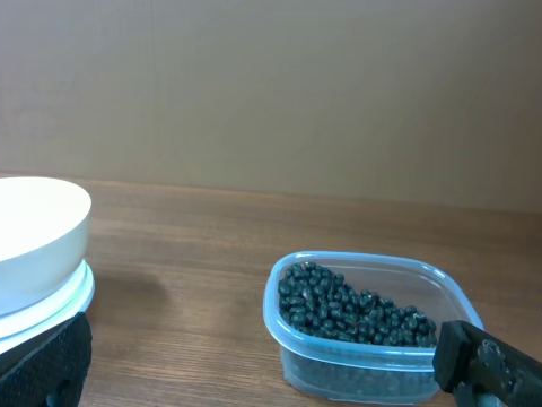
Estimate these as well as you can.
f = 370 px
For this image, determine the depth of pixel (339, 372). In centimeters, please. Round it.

26 cm

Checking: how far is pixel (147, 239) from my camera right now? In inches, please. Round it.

19 in

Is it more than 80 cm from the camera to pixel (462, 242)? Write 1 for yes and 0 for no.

0

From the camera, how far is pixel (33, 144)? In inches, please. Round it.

25 in

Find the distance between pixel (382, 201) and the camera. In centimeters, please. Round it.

63 cm

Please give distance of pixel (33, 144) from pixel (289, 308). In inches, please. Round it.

23 in

